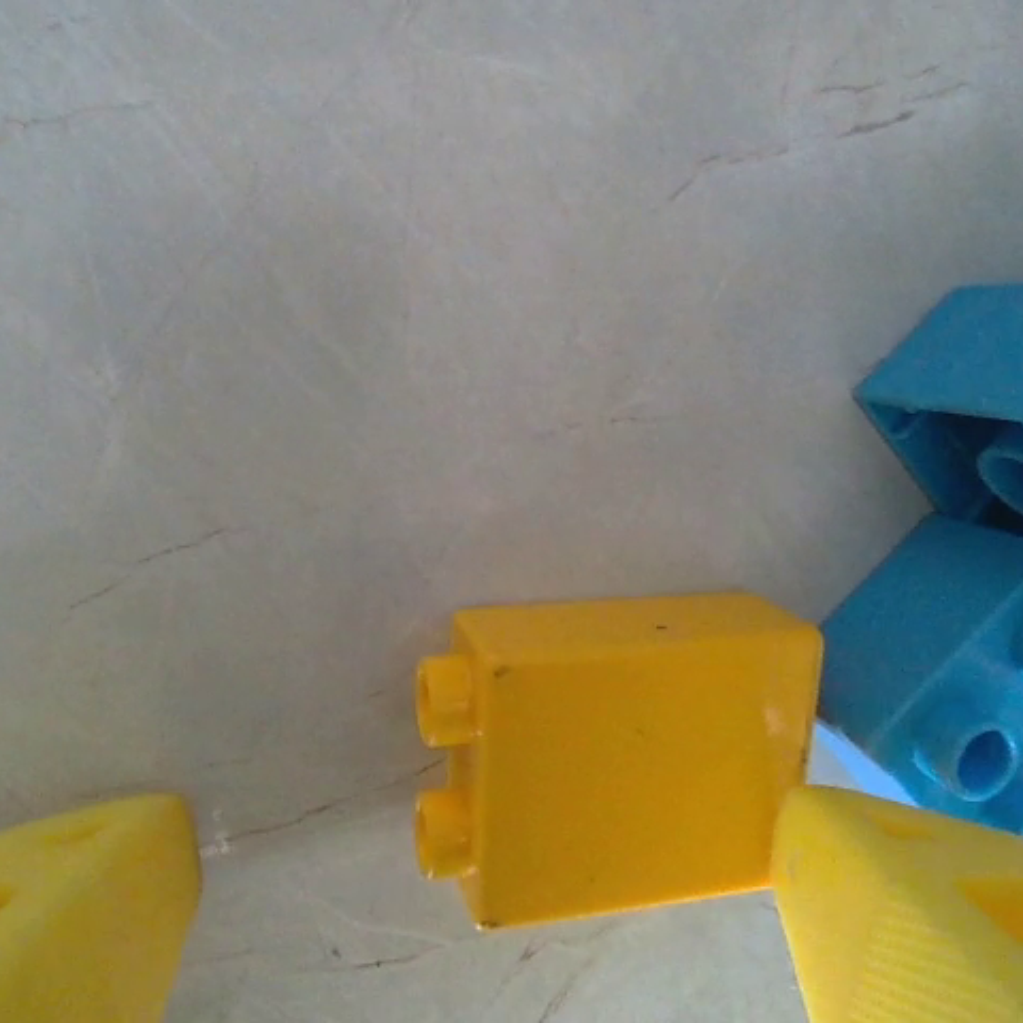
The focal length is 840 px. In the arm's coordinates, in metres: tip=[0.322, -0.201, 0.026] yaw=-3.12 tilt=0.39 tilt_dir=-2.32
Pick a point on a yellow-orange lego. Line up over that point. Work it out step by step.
Yellow-orange lego: pixel (627, 736)
Going straight down, the gripper lands at: (482, 831)
Gap right in the image ≈ 0.013 m
Gap up in the image ≈ 0.014 m
Image right, in the arm's axes = (cos(yaw), sin(yaw)) = (cos(-3.12), sin(-3.12)) = (-1.000, -0.022)
Image up, in the arm's axes = (-sin(yaw), cos(yaw)) = (0.022, -1.000)
Move = gap right × image right + gap up × image up = 0.013 × (-1.000, -0.022) + 0.014 × (0.022, -1.000) = (-0.013, -0.014) m
Target = tip + move = (0.322, -0.201) + (-0.013, -0.014) = (0.309, -0.215) m
Distance to move = √((-0.013)² + (-0.014)²) = 0.019 m
Lined up to begin with (within 0.02 m)? 0.019 < 0.02, so yes
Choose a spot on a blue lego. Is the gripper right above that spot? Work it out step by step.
Blue lego: pixel (983, 676)
Going straight down, the gripper lands at: (482, 831)
Gap right in the image ≈ 0.053 m
Gap up in the image ≈ 0.017 m
Image right, in the arm's axes = (cos(yaw), sin(yaw)) = (cos(-3.12), sin(-3.12)) = (-1.000, -0.022)
Image up, in the arm's axes = (-sin(yaw), cos(yaw)) = (0.022, -1.000)
Move = gap right × image right + gap up × image up = 0.053 × (-1.000, -0.022) + 0.017 × (0.022, -1.000) = (-0.053, -0.018) m
Target = tip + move = (0.322, -0.201) + (-0.053, -0.018) = (0.269, -0.219) m
Distance to move = √((-0.053)² + (-0.018)²) = 0.056 m
Lined up (within 0.02 m)? 0.056 ≥ 0.02, so no
